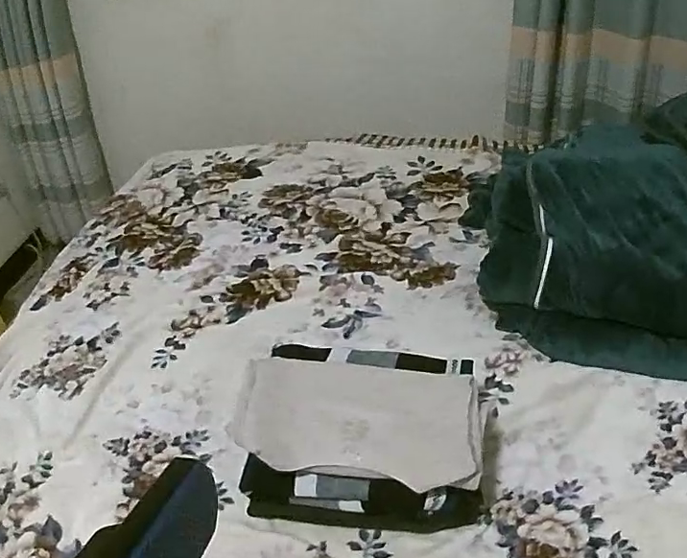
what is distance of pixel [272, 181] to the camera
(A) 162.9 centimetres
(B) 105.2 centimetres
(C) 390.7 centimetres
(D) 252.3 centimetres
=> A
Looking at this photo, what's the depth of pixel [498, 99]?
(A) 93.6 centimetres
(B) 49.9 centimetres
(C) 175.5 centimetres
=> C
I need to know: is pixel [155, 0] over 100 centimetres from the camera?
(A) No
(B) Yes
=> B
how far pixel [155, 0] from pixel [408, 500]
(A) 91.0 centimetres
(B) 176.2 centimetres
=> B
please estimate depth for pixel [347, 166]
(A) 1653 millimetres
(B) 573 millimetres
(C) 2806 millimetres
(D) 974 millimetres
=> A
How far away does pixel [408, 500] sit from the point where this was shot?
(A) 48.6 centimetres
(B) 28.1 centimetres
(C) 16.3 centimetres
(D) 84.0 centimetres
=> D
